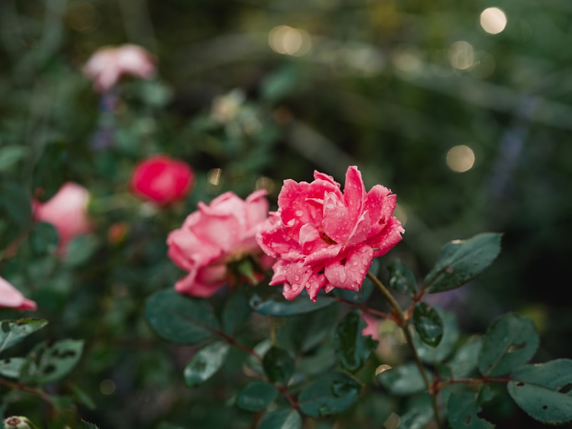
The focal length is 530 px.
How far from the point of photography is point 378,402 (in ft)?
2.02

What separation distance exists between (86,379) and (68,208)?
25 cm

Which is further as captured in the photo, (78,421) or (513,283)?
(513,283)

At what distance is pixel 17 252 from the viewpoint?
1.99 ft

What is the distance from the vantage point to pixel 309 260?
1.10 ft

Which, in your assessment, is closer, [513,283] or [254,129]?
[254,129]

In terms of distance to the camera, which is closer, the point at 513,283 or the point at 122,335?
the point at 122,335

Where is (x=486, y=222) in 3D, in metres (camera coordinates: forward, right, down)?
(1.07, 0.41, 0.02)

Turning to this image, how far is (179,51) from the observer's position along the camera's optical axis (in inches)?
60.3

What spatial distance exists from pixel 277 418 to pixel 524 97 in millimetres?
974

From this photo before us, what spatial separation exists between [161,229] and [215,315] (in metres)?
0.38

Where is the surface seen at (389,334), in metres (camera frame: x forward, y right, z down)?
(0.71, 0.14, 0.16)

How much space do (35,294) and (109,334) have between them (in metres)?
0.13

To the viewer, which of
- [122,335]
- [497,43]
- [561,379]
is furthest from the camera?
[497,43]

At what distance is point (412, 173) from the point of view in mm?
1343

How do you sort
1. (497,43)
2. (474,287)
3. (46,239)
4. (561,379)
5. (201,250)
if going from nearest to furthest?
(561,379)
(201,250)
(46,239)
(474,287)
(497,43)

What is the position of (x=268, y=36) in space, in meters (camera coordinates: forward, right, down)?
(1.38, -0.05, -0.47)

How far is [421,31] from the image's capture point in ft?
4.58

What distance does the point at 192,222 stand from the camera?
1.45ft

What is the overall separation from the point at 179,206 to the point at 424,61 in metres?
0.81

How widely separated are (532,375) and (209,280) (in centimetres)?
27

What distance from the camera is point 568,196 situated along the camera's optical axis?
1.21 metres

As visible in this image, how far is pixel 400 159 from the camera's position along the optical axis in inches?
53.7
